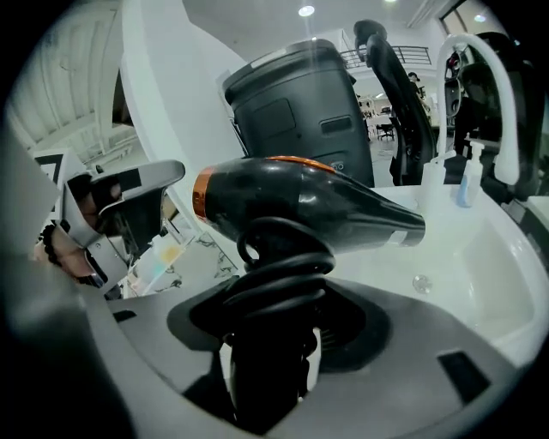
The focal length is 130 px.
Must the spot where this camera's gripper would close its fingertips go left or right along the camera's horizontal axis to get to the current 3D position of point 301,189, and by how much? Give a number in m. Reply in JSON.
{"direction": "right", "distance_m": 0.026}

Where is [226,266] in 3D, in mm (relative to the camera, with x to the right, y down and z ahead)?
(-256, 261, 622)

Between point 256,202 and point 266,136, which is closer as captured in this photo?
point 256,202

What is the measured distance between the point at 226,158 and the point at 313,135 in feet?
1.123

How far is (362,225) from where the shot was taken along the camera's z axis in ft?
0.317

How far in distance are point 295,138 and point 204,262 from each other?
65.0 centimetres

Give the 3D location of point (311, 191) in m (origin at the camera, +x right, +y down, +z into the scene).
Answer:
(0.026, -0.018, 0.093)

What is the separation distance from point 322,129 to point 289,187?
19.02 inches

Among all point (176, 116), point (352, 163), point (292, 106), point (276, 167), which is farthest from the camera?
point (352, 163)

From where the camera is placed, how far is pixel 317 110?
389mm

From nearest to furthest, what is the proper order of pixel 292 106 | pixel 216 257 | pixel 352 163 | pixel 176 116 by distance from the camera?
pixel 176 116 → pixel 292 106 → pixel 352 163 → pixel 216 257

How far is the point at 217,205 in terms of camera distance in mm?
103

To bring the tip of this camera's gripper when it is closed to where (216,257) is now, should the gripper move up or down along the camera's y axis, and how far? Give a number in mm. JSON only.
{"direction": "down", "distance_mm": 144}

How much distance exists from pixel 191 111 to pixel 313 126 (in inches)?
16.86

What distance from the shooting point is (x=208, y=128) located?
35.4cm

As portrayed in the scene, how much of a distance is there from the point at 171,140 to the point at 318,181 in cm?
42.6

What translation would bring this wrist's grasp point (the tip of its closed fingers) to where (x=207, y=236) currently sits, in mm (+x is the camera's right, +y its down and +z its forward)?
(-298, 36, 421)

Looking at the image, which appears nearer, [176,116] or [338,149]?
[176,116]

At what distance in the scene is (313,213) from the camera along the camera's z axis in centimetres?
9.3

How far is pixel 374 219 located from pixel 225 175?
0.133 meters

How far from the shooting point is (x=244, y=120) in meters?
0.483

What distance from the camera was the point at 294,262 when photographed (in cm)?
8.0

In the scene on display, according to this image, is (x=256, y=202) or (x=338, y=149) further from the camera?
(x=338, y=149)

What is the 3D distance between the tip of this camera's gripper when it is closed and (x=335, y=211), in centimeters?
7.8

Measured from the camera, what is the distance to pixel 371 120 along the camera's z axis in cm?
280.7

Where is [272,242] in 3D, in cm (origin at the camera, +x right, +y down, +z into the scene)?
(-0.3, 2.0, 9.7)

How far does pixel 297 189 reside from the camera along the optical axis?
0.306 feet
